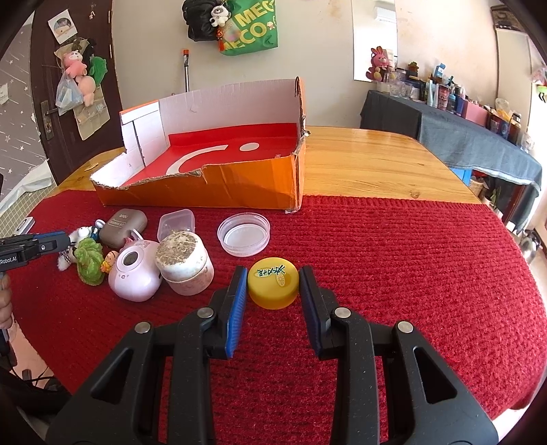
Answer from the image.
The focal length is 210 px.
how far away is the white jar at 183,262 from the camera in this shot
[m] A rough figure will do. 0.11 m
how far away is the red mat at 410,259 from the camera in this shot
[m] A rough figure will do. 0.14 m
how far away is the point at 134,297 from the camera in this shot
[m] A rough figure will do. 0.11 m
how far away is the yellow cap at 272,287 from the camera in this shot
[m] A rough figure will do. 0.11 m
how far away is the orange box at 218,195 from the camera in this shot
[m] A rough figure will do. 0.19 m
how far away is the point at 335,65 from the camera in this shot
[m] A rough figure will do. 0.98 m
